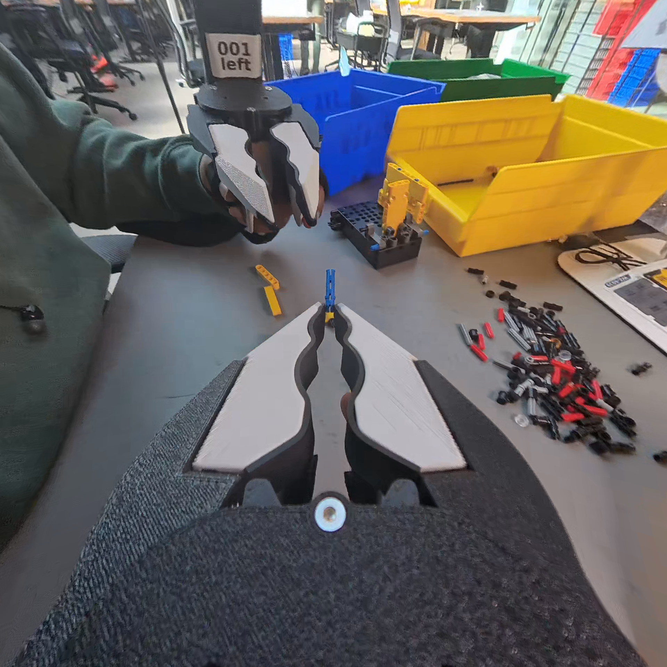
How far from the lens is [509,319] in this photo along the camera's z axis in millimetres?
262

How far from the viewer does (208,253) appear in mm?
334

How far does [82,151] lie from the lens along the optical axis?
1.013ft

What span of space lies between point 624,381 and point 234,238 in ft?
1.36

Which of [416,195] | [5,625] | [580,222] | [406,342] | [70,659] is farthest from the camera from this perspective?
[580,222]

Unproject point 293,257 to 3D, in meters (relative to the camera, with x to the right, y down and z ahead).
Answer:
(-0.047, -0.090, 0.331)

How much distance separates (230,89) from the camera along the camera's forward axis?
223mm

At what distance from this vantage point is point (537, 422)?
19.8 centimetres

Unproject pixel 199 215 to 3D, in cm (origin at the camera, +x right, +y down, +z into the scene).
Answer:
(-16.7, -14.8, 35.0)

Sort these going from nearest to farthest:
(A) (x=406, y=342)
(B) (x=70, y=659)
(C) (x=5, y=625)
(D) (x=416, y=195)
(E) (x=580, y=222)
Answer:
(B) (x=70, y=659)
(C) (x=5, y=625)
(A) (x=406, y=342)
(D) (x=416, y=195)
(E) (x=580, y=222)

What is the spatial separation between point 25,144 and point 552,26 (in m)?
6.23

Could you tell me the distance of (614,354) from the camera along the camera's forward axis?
242mm

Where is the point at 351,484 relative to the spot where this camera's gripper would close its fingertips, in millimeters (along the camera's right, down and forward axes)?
(12, 110, 24)

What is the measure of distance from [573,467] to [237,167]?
291 mm

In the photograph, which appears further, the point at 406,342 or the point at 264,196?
the point at 406,342

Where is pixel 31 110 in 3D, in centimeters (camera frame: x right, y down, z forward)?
(-29.7, -21.9, 27.5)

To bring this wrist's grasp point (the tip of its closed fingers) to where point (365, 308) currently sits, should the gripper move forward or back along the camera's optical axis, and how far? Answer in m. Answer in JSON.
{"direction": "forward", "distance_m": 0.124}

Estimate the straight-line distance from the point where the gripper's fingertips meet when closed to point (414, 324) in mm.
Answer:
135

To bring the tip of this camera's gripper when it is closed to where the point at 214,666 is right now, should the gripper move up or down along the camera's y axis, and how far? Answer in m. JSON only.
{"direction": "down", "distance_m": 0.058}

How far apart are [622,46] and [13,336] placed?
56.3 centimetres

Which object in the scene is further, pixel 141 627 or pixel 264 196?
pixel 264 196

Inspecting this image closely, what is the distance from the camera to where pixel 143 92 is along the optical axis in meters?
3.61

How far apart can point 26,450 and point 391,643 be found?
235mm

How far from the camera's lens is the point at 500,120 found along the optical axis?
415 mm

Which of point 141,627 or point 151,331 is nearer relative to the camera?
point 141,627

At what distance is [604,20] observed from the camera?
3.33 m

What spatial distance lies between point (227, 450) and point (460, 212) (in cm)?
31.7
